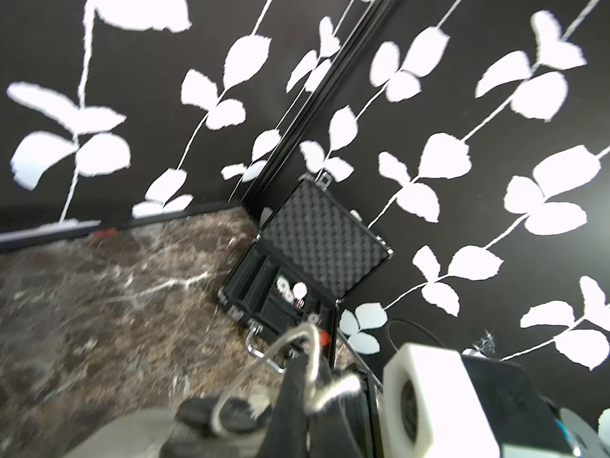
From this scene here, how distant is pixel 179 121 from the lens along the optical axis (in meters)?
0.459

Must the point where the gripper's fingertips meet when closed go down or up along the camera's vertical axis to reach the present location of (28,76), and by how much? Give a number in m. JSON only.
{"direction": "up", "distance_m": 0.206}

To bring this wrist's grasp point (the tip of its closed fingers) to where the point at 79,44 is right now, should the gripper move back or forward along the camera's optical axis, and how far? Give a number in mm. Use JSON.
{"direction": "forward", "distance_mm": 193}

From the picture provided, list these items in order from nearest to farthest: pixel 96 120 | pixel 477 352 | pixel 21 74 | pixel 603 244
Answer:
pixel 21 74 < pixel 96 120 < pixel 603 244 < pixel 477 352

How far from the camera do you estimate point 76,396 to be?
333 millimetres

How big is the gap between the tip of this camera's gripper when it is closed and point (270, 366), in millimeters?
466

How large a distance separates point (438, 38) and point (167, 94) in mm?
558

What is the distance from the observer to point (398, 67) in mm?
589

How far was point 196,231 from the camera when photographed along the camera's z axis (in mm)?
622

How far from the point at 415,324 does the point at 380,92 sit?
56.6 centimetres

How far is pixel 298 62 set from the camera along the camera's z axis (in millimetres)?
550

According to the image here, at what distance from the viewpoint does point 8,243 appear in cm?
39.1

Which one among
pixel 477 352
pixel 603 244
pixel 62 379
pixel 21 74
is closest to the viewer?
pixel 21 74

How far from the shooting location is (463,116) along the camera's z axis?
54.5 cm

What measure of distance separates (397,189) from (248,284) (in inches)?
16.69

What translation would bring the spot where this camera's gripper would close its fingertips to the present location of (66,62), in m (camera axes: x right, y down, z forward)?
(-0.277, -0.228, 0.198)

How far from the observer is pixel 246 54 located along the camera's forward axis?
1.458 ft

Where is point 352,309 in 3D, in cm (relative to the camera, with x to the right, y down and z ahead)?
(14.1, 22.4, 76.8)

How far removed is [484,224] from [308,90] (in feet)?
1.696

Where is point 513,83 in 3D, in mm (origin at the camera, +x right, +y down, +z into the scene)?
(414, -271, 494)

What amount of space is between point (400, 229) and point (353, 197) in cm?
14.7

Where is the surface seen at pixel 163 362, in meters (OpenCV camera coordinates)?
(-0.224, 0.197, 0.414)

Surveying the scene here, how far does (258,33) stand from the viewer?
0.432 metres

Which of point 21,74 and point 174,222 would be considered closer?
point 21,74

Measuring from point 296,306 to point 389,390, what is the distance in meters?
0.556

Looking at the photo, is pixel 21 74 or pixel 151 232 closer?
pixel 21 74

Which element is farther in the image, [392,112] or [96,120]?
[392,112]
